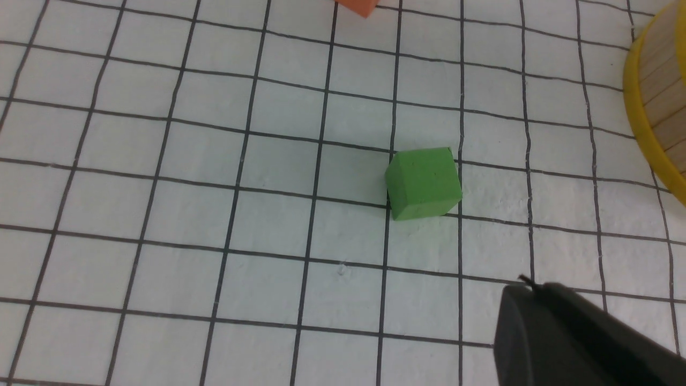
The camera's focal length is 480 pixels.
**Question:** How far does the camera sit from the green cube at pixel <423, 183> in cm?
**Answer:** 28.1 cm

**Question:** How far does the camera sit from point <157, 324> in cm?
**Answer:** 26.6 cm

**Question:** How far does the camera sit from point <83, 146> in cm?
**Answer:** 29.4 cm

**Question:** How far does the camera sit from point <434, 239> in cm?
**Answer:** 30.9 cm

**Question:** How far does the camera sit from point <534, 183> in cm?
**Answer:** 33.6 cm

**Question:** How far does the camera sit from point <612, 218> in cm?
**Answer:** 33.6 cm

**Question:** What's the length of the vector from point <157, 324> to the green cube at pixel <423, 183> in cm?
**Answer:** 16.8 cm

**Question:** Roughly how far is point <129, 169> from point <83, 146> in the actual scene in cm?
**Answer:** 3.1 cm

